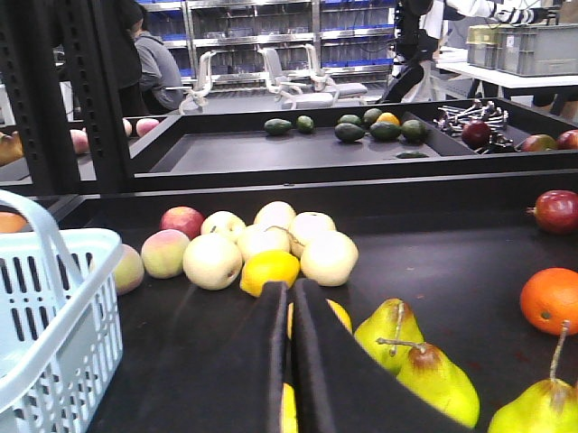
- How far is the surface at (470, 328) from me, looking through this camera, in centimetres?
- 55.4 centimetres from the camera.
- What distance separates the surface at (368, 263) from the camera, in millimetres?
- Close to 714 millimetres.
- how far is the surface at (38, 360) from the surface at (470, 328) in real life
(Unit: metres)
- It comes to 0.467 metres.
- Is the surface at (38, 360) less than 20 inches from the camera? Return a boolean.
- True
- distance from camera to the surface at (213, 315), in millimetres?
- The surface at (213, 315) sits about 610 millimetres away.
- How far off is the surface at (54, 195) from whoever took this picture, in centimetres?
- Estimated at 91.7 centimetres.
